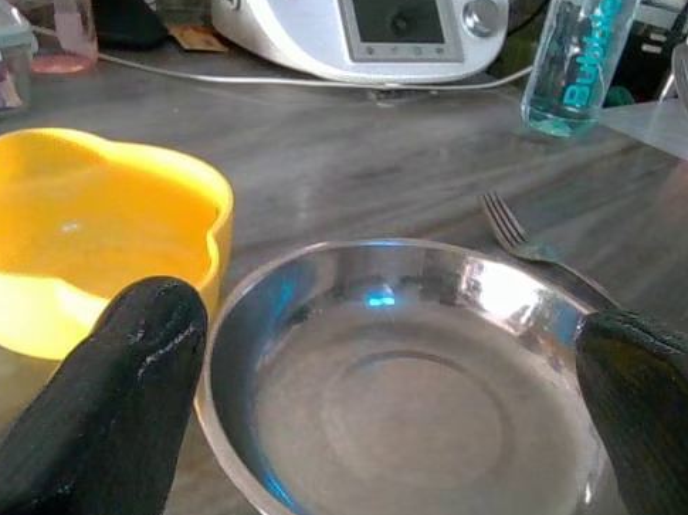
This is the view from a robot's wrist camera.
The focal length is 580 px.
Distance of point (532, 338) from the lens?
(A) 19.8 inches (B) 9.7 inches (C) 4.8 inches
(B) 9.7 inches
What's the length of the vector from point (314, 307) to point (268, 424)?
(A) 0.8 inches (B) 0.5 inches (C) 2.3 inches (D) 1.4 inches
(C) 2.3 inches
How far does the camera sit from point (498, 361)?
(A) 13.8 inches (B) 9.6 inches
(B) 9.6 inches
Which lies at the greater depth: point (268, 424) or point (338, 256)?
(A) point (338, 256) (B) point (268, 424)
(A) point (338, 256)
Point (363, 353) closer than 7 inches to the lens?
(A) No (B) Yes
(A) No
